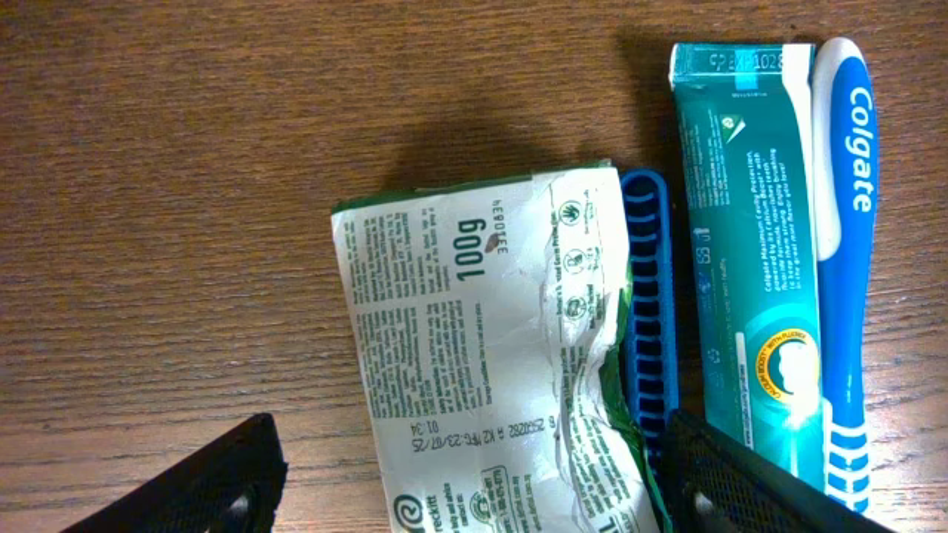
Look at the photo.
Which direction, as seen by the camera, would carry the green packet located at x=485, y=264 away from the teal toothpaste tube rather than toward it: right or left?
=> left
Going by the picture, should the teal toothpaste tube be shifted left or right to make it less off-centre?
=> left
